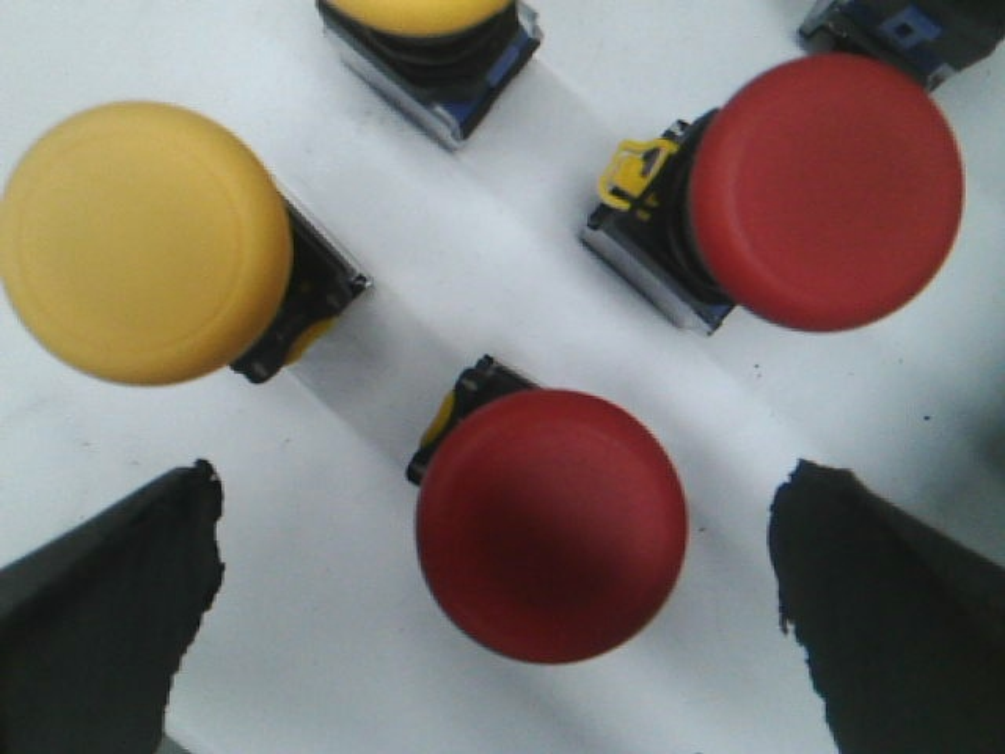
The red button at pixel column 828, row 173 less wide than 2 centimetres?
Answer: no
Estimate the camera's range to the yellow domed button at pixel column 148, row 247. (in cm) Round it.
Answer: Estimated at 10 centimetres.
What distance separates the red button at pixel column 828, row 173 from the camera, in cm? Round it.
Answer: Looks like 10 centimetres.
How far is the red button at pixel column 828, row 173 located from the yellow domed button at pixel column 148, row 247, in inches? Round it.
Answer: Straight line: 4 inches.
